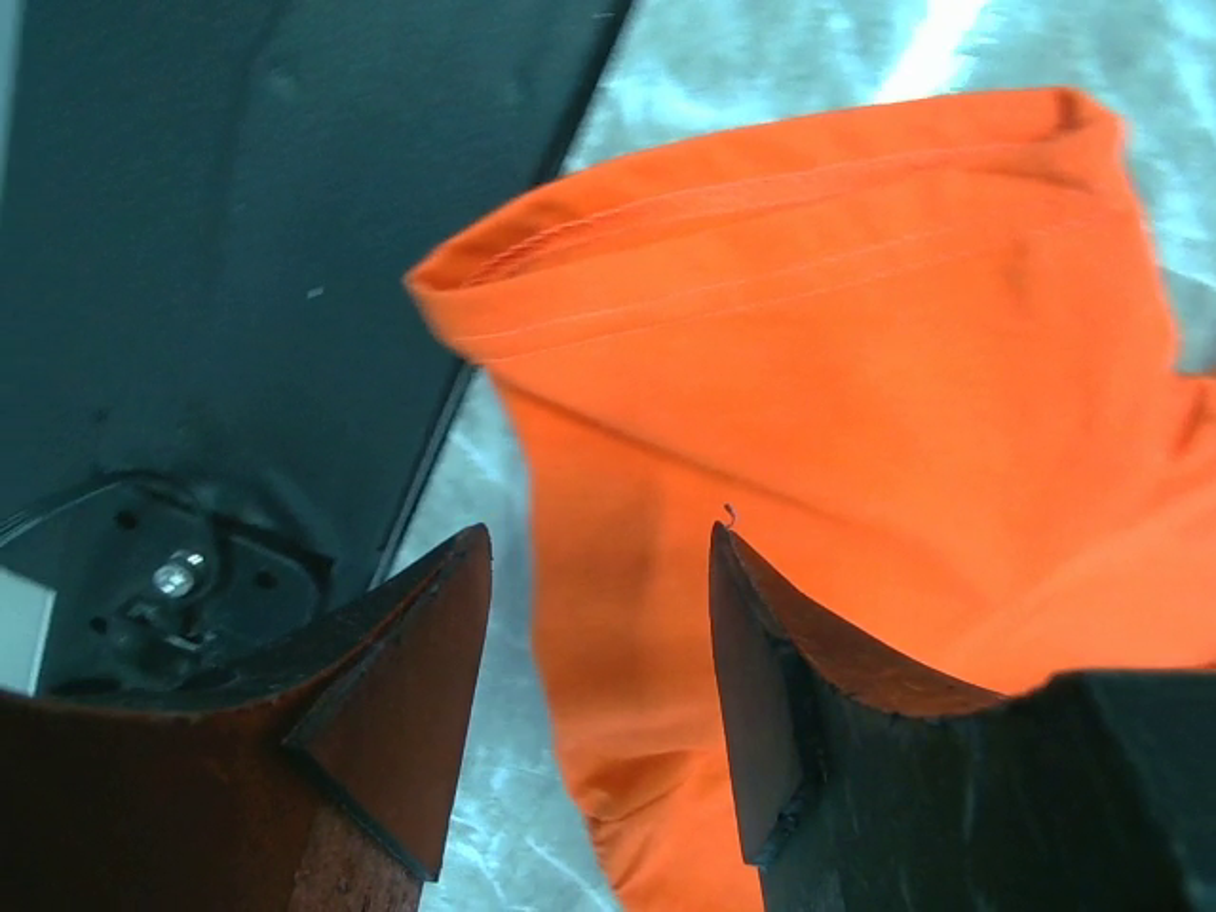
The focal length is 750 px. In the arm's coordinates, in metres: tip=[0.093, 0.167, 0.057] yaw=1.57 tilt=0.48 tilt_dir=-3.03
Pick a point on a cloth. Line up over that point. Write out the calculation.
Cloth: at (876, 331)
Going straight down, the gripper lands at: (612, 465)
Error right in the picture ≈ 0.061 m
Error up in the picture ≈ 0.034 m
Picture right, in the arm's axes = (cos(yaw), sin(yaw)) = (cos(1.57), sin(1.57)) = (0.001, 1.000)
Picture up, in the arm's axes = (-sin(yaw), cos(yaw)) = (-1.000, 0.001)
Move = error right × picture right + error up × picture up = 0.061 × (0.001, 1.000) + 0.034 × (-1.000, 0.001) = (-0.034, 0.061) m
Target = tip + move = (0.093, 0.167) + (-0.034, 0.061) = (0.059, 0.228) m
Distance to move = √((-0.034)² + 0.061²) = 0.070 m
Lined up to begin with (within 0.02 m)? 0.070 ≥ 0.02, so no
